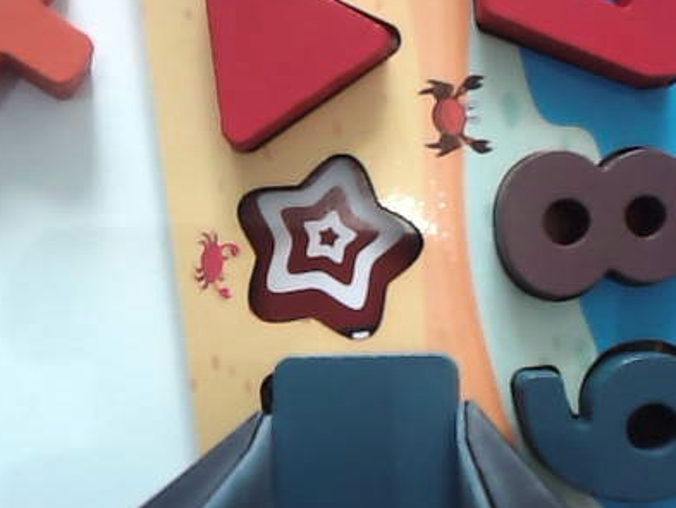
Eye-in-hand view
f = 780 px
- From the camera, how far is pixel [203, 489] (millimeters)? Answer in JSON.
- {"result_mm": 91}
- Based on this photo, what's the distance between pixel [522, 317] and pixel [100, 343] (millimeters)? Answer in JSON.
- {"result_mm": 74}
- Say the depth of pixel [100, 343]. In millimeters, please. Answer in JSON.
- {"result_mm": 138}
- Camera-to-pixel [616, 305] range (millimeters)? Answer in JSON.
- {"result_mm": 144}
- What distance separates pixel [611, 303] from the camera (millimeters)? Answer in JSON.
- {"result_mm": 143}
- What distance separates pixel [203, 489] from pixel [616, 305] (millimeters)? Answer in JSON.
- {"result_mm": 88}
